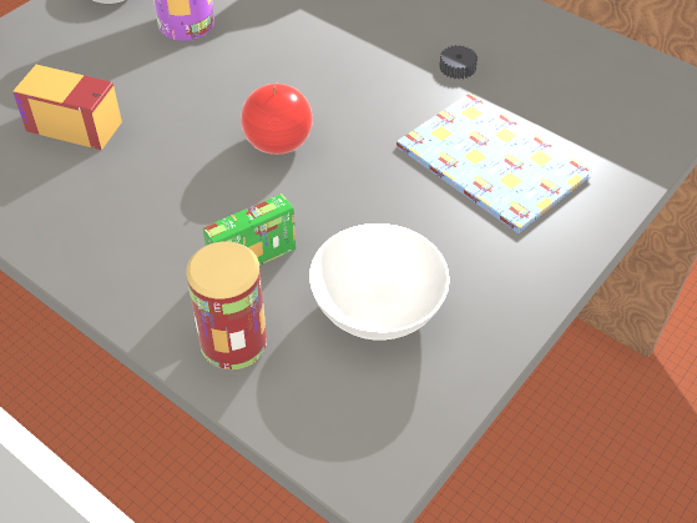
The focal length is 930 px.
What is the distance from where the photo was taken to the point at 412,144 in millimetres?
1097

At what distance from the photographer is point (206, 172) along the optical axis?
3.531 ft

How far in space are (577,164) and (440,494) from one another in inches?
29.08

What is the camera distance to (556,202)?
105.0 centimetres

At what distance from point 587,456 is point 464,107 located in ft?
2.589

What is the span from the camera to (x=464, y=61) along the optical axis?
118.4cm

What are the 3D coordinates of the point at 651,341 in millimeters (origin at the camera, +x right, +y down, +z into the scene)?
(570, 150, 1746)

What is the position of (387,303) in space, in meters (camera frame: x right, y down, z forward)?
(0.040, 0.044, 0.952)

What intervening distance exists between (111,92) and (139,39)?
180mm

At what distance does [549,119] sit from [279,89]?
1.106ft

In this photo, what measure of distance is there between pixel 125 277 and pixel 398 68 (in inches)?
18.20

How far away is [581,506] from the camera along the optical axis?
1587 mm

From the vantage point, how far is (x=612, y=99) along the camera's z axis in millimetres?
1167

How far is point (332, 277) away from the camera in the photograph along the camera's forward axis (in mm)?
953

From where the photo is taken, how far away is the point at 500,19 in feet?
4.173

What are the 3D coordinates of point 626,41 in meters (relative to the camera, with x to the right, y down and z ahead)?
(0.372, -0.294, 1.242)

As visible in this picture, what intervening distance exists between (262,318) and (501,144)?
395 millimetres

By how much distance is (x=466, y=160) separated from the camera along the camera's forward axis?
1.081 metres
